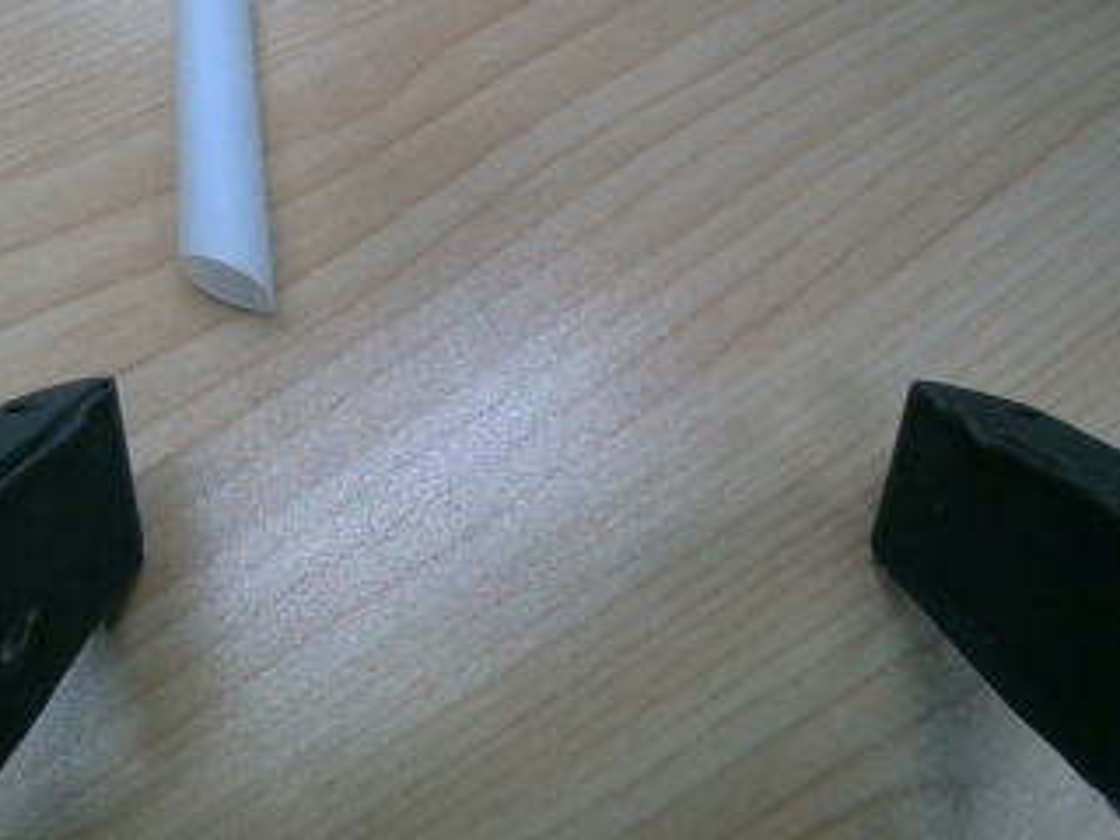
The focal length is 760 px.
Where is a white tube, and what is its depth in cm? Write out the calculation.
Location: (225, 194)
Edge pixels: (178, 159), (262, 152)
Apparent size = sqrt((262 - 178)**2 + (159 - 152)**2) = 84 px
True size ~ 1.2 cm
Distance from the camera = focal length * true size / apparent size = 760 * 1.2 / 84 = 10.9 cm
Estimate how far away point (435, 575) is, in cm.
9.5
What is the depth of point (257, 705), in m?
0.09
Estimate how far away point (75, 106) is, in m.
0.12
